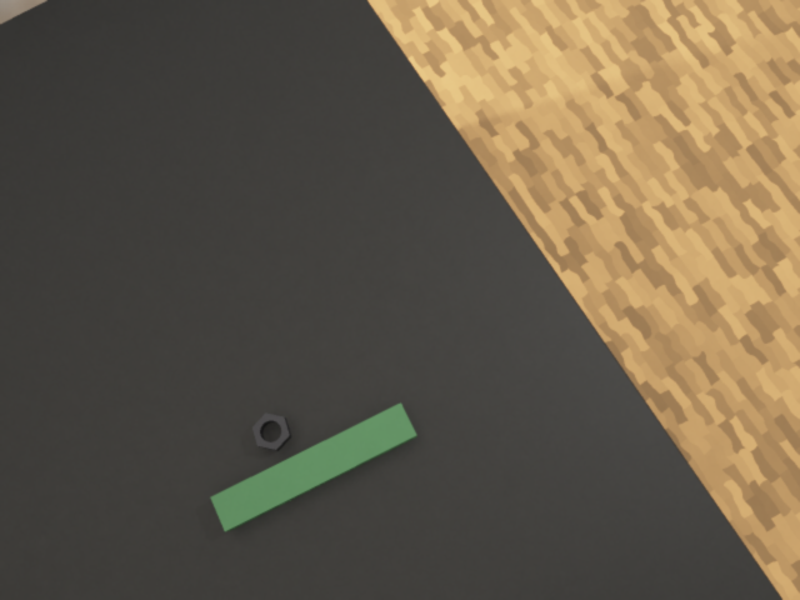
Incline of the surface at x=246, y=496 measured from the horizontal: 0 degrees
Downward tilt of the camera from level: 75 degrees
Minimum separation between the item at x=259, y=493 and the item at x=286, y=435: 1.0 cm
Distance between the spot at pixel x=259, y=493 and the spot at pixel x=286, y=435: 4.7 cm
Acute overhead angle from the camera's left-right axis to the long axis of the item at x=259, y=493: 26 degrees
